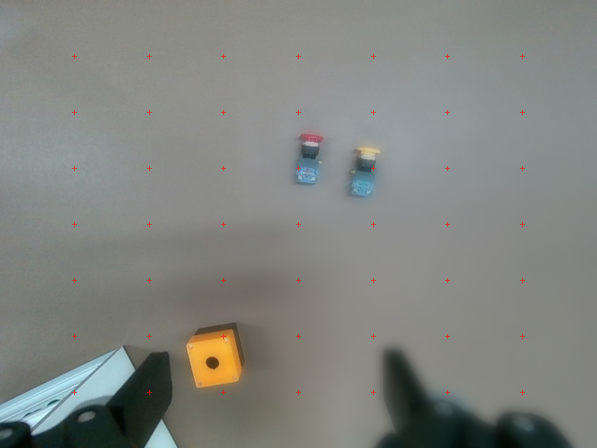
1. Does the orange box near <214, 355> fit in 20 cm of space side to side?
yes
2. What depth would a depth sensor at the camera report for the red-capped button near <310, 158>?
about 58 cm
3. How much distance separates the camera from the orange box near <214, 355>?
about 58 cm
